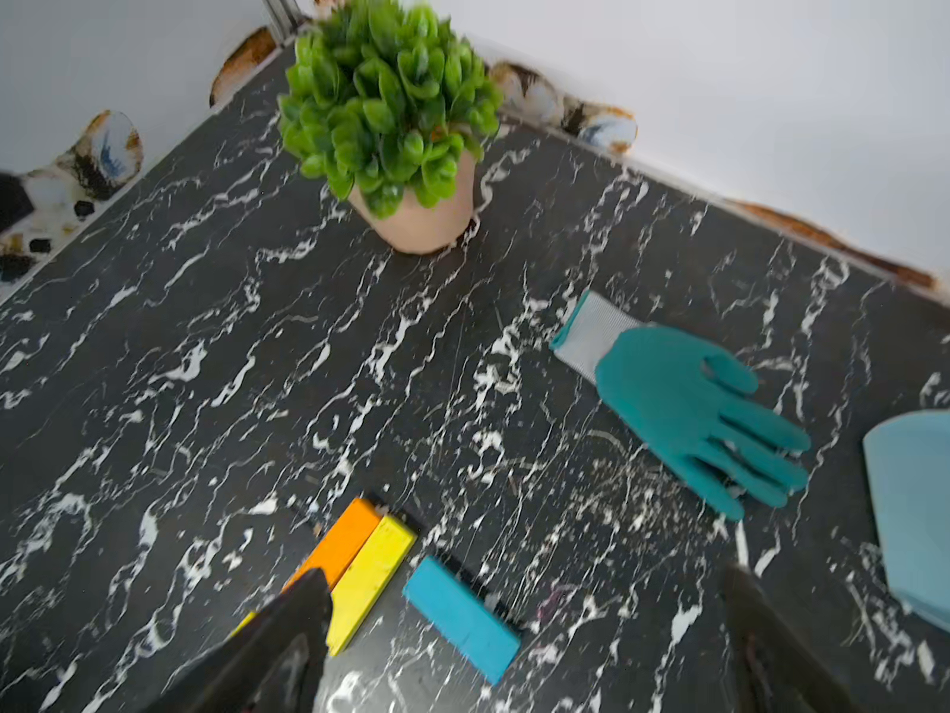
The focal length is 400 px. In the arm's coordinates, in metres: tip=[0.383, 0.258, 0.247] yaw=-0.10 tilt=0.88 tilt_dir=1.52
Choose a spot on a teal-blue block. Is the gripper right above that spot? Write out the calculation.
Teal-blue block: at (484, 640)
Spot straight below the gripper: (547, 561)
Offset right in the image ≈ -0.046 m
Offset up in the image ≈ -0.047 m
Image right, in the arm's axes = (cos(yaw), sin(yaw)) = (cos(-0.10), sin(-0.10)) = (0.995, -0.100)
Image up, in the arm's axes = (-sin(yaw), cos(yaw)) = (0.100, 0.995)
Move = offset right · image right + offset up · image up = -0.046 · (0.995, -0.100) + (-0.047) · (0.100, 0.995) = (-0.050, -0.042) m
Goal = tip + move = (0.383, 0.258) + (-0.050, -0.042) = (0.333, 0.216) m
Distance to move = √((-0.050)² + (-0.042)²) = 0.065 m
Lined up (within 0.02 m)? 0.065 ≥ 0.02, so no
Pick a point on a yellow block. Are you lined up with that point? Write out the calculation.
Yellow block: at (369, 573)
Spot straight below the gripper: (547, 561)
Offset right in the image ≈ -0.135 m
Offset up in the image ≈ -0.008 m
Image right, in the arm's axes = (cos(yaw), sin(yaw)) = (cos(-0.10), sin(-0.10)) = (0.995, -0.100)
Image up, in the arm's axes = (-sin(yaw), cos(yaw)) = (0.100, 0.995)
Move = offset right · image right + offset up · image up = -0.135 · (0.995, -0.100) + (-0.008) · (0.100, 0.995) = (-0.135, 0.006) m
Goal = tip + move = (0.383, 0.258) + (-0.135, 0.006) = (0.248, 0.264) m
Distance to move = √((-0.135)² + 0.006²) = 0.135 m
Lined up (within 0.02 m)? 0.135 ≥ 0.02, so no
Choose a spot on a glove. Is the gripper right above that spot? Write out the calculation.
Glove: at (674, 384)
Spot straight below the gripper: (547, 561)
Offset right in the image ≈ 0.106 m
Offset up in the image ≈ 0.125 m
Image right, in the arm's axes = (cos(yaw), sin(yaw)) = (cos(-0.10), sin(-0.10)) = (0.995, -0.100)
Image up, in the arm's axes = (-sin(yaw), cos(yaw)) = (0.100, 0.995)
Move = offset right · image right + offset up · image up = 0.106 · (0.995, -0.100) + 0.125 · (0.100, 0.995) = (0.118, 0.114) m
Goal = tip + move = (0.383, 0.258) + (0.118, 0.114) = (0.501, 0.372) m
Distance to move = √(0.118² + 0.114²) = 0.164 m
Lined up (within 0.02 m)? 0.164 ≥ 0.02, so no
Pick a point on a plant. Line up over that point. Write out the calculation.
Plant: at (393, 100)
Spot straight below the gripper: (547, 561)
Offset right in the image ≈ -0.093 m
Offset up in the image ≈ 0.253 m
Image right, in the arm's axes = (cos(yaw), sin(yaw)) = (cos(-0.10), sin(-0.10)) = (0.995, -0.100)
Image up, in the arm's axes = (-sin(yaw), cos(yaw)) = (0.100, 0.995)
Move = offset right · image right + offset up · image up = -0.093 · (0.995, -0.100) + 0.253 · (0.100, 0.995) = (-0.067, 0.261) m
Goal = tip + move = (0.383, 0.258) + (-0.067, 0.261) = (0.316, 0.519) m
Distance to move = √((-0.067)² + 0.261²) = 0.269 m
Lined up before moving (within 0.02 m)? 0.269 ≥ 0.02, so no
